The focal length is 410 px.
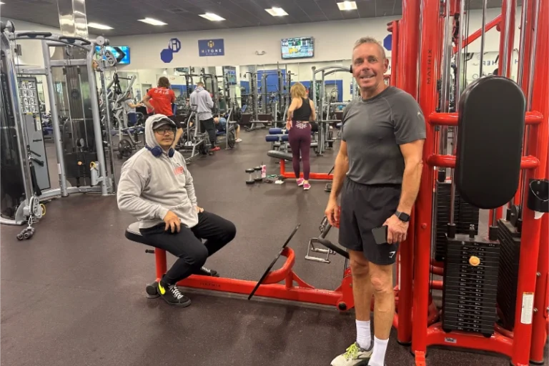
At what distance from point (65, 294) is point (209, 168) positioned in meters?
4.66

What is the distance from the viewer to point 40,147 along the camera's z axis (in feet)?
16.8

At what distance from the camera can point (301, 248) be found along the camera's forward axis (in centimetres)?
345

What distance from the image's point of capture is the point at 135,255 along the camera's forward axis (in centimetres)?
339

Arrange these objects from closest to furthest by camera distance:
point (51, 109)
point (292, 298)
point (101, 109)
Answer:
1. point (292, 298)
2. point (51, 109)
3. point (101, 109)

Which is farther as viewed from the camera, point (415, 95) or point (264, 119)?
point (264, 119)

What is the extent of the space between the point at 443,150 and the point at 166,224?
1.62 metres

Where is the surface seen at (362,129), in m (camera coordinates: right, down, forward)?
(0.36, -0.22, 1.67)

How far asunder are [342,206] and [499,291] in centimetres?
96

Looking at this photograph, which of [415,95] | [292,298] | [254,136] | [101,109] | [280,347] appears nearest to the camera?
[415,95]

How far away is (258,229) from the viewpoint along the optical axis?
13.1ft

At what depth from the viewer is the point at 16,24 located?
40.1ft

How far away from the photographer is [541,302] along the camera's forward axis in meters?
1.83

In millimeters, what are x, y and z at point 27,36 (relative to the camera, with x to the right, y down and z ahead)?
(-2629, -1556, 4348)

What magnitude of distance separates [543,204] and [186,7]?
1081 cm

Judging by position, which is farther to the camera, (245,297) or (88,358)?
(245,297)

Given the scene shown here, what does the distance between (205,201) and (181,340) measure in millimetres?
3016

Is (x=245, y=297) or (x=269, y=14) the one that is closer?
(x=245, y=297)

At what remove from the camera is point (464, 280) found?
184cm

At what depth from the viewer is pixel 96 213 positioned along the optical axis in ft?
15.3

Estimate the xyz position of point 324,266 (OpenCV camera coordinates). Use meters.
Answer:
(0.37, 0.63, 3.06)

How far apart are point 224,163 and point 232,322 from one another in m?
5.58

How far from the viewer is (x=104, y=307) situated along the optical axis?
256cm
